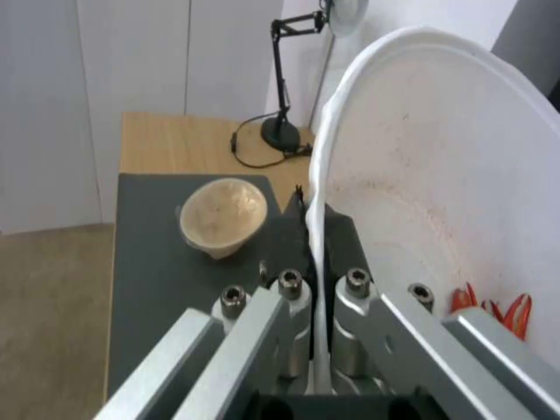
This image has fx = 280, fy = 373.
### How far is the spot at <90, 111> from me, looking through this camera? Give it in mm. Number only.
1228

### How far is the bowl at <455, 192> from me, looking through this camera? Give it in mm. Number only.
201

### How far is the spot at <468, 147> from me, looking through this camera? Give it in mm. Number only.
191

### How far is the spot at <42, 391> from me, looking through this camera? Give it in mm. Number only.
1018

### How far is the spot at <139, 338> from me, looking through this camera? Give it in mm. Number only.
479

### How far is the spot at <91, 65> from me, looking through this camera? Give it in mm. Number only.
1145

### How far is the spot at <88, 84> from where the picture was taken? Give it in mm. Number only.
1176

